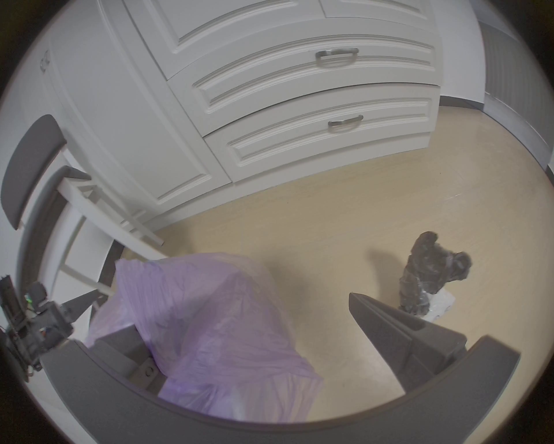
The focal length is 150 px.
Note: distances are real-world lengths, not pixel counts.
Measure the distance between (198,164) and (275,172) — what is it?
25.6cm

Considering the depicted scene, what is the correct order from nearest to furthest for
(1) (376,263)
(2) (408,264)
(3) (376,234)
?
(2) (408,264) < (1) (376,263) < (3) (376,234)

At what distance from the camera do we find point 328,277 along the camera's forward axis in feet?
1.013

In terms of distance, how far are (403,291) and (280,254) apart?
28.0cm

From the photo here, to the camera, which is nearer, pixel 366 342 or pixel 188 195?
pixel 366 342

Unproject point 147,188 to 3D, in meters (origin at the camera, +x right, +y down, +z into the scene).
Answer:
(-0.501, -0.132, 0.459)

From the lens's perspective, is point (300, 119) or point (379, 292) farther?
point (300, 119)

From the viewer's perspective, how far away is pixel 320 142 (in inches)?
15.98

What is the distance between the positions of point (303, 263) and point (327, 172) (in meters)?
0.330

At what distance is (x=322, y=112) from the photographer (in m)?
0.335

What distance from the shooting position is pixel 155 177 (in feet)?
1.411

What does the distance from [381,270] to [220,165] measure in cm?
52.2

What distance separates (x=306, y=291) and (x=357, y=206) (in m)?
0.260

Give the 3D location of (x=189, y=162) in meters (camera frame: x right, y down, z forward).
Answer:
(-0.278, -0.189, 0.417)

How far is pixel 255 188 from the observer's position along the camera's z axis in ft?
1.773

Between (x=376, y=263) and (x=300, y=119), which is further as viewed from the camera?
(x=300, y=119)

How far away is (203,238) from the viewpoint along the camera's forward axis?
0.516 metres

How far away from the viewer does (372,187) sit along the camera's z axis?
0.398 metres

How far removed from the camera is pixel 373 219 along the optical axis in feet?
1.126

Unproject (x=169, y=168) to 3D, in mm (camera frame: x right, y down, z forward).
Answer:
(-357, -179, 418)

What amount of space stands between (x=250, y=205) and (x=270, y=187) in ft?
0.328

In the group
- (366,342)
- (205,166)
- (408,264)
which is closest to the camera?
(408,264)

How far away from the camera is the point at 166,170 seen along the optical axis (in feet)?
1.378
